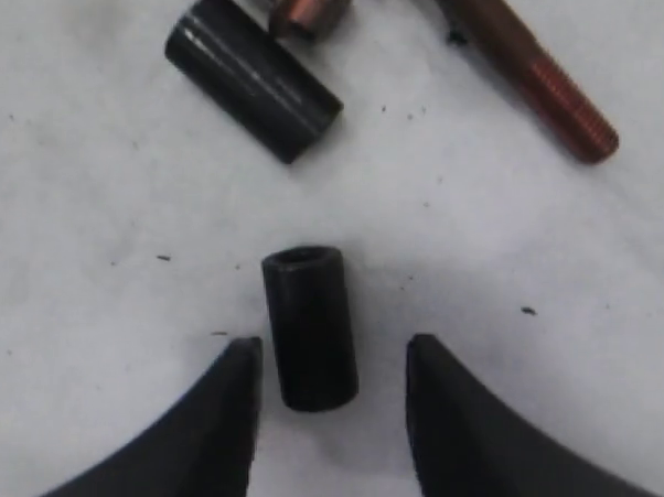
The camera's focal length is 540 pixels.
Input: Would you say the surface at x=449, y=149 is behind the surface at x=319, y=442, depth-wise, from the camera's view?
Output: No.
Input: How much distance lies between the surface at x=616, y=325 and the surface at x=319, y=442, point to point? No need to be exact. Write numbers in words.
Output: Eight centimetres.
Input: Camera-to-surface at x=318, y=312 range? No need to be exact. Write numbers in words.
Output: Twelve centimetres.
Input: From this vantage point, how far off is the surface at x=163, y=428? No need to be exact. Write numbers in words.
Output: Eight centimetres.
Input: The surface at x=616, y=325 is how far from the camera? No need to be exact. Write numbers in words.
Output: Thirteen centimetres.
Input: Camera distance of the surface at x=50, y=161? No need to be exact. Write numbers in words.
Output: Twelve centimetres.
